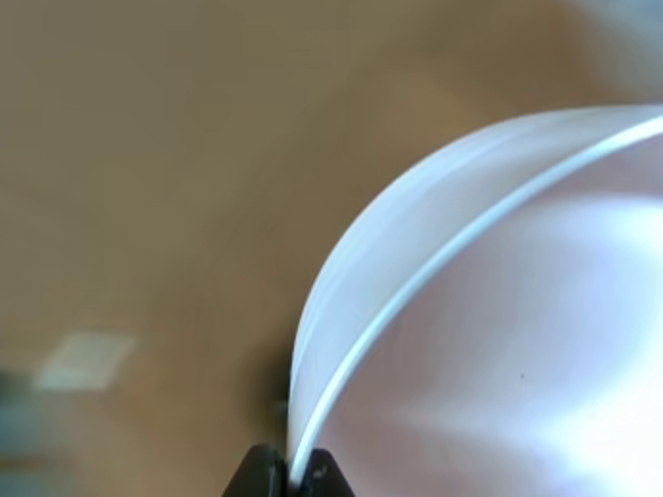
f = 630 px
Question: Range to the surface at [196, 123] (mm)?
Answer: Roughly 414 mm.

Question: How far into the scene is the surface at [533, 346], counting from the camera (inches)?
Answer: Roughly 5.5 in.

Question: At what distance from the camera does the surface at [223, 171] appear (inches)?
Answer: Roughly 17.9 in.

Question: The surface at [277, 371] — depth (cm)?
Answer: Roughly 41.3 cm.

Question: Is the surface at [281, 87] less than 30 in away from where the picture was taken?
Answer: Yes.

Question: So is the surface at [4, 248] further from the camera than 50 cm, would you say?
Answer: No.

